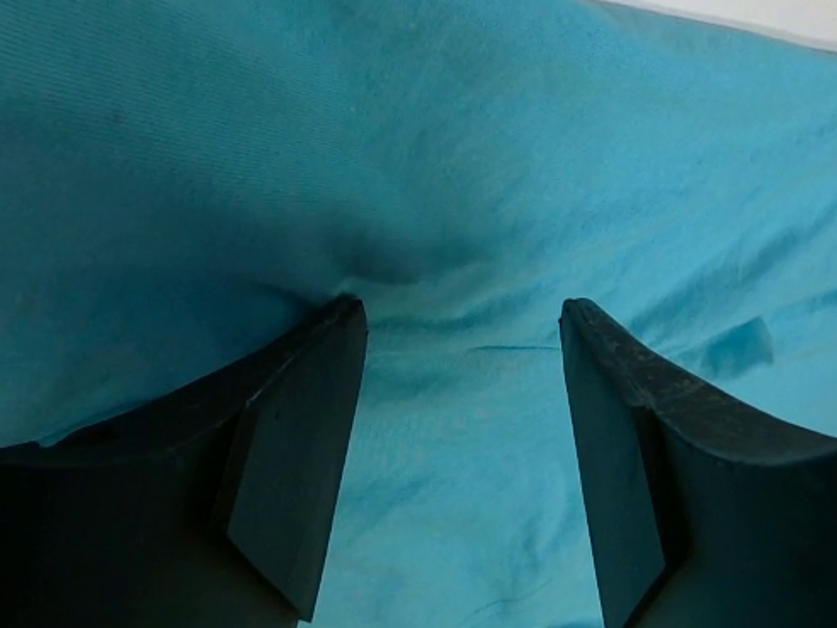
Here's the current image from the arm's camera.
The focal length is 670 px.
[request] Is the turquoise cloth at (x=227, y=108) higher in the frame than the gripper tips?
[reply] Yes.
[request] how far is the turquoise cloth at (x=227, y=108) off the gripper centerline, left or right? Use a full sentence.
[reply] The sideways correction needed to align the end effector with the turquoise cloth is 0.037 m to the left.
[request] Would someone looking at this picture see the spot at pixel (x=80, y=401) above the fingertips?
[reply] No.
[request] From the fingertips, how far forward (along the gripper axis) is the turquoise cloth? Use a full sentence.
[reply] The along-axis distance from the fingertips to the turquoise cloth works out to 0.005 m.
